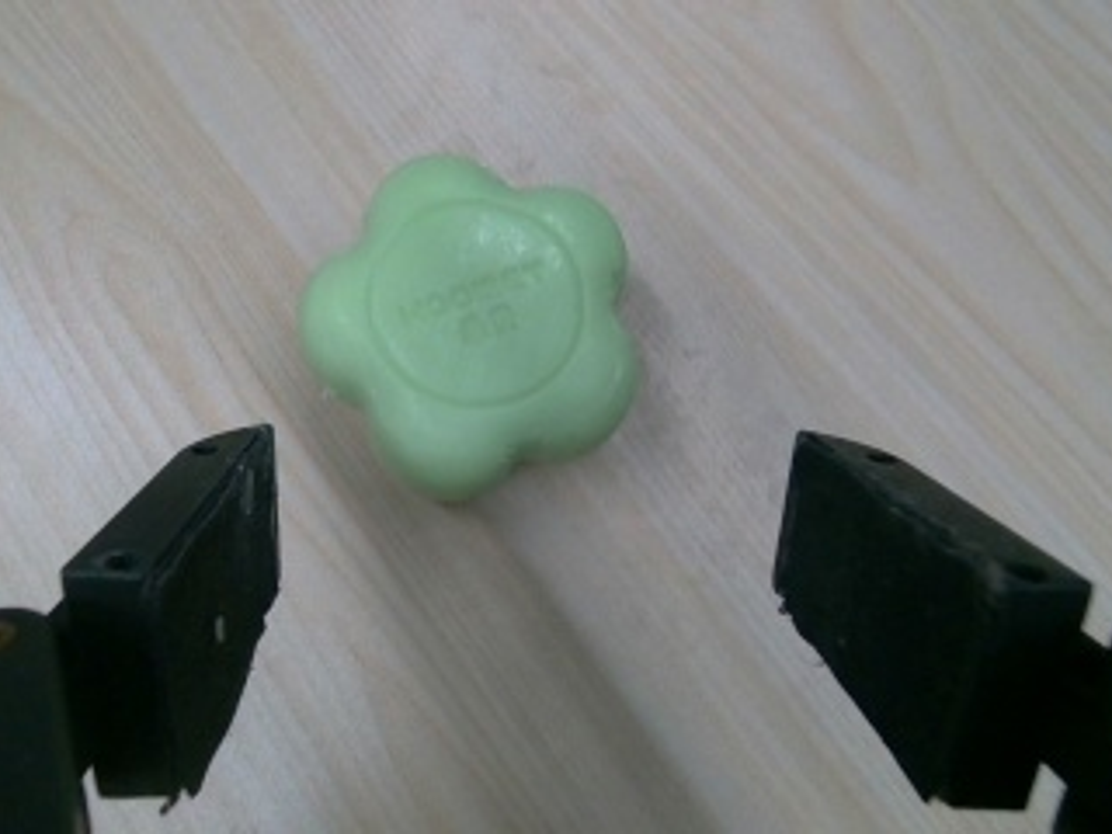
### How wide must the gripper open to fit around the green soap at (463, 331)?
60 millimeters.

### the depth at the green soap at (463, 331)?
134 millimeters.

